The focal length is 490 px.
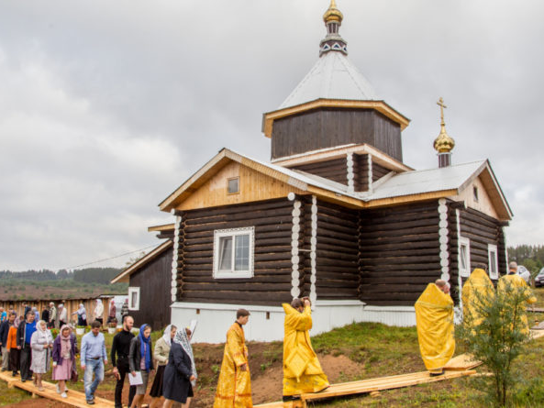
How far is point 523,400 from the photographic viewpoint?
255 inches

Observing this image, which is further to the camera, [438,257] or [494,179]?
[494,179]

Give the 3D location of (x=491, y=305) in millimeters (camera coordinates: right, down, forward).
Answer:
(2849, 1322, 6379)

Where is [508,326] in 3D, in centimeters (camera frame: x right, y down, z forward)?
(307, 159, 637)

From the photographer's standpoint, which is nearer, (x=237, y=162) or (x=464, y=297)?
(x=464, y=297)

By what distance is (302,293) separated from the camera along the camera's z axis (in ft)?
45.7

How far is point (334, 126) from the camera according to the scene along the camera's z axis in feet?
61.2

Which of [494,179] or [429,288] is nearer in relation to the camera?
[429,288]

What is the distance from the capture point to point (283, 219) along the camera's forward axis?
14.8 meters

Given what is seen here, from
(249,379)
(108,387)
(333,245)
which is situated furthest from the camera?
(333,245)

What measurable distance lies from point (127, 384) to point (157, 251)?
9.44 m

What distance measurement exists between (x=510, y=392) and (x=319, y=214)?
338 inches

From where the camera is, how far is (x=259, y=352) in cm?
1325

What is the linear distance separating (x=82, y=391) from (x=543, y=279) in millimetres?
25928

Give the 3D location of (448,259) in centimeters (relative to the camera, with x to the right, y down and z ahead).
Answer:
(518, 164, 1443)

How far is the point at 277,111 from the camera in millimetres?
19671

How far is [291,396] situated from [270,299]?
625 cm

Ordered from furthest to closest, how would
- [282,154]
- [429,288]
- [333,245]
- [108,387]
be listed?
1. [282,154]
2. [333,245]
3. [108,387]
4. [429,288]

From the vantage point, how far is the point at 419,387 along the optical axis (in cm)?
816

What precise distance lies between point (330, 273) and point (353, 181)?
13.7ft

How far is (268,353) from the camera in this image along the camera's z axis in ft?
42.1

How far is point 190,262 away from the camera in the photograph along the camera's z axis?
1713 cm

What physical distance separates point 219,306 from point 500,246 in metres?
11.0
